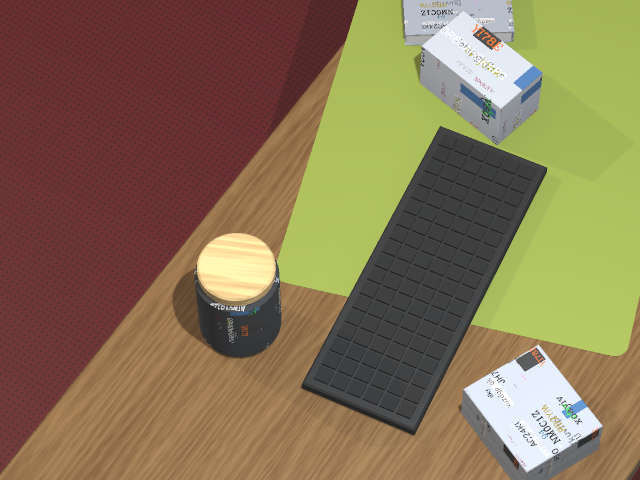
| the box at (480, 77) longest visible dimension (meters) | 0.14 |
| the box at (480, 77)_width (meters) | 0.10 |
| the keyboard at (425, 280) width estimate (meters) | 0.13 |
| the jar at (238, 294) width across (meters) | 0.09 |
